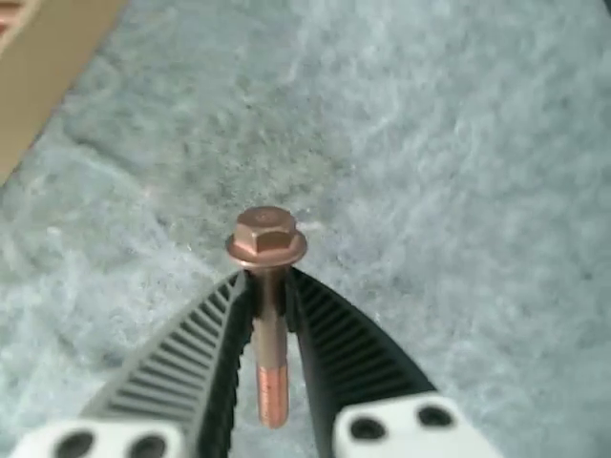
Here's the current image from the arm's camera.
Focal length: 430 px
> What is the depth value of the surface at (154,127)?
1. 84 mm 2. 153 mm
2
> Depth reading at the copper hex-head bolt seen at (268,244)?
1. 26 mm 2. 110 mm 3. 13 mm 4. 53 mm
2
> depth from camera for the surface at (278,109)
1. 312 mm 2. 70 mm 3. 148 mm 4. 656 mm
3
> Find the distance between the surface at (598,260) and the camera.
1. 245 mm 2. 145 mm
2
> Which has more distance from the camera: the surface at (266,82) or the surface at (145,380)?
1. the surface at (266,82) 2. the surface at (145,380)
1
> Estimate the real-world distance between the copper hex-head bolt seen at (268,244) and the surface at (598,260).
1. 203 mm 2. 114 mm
2
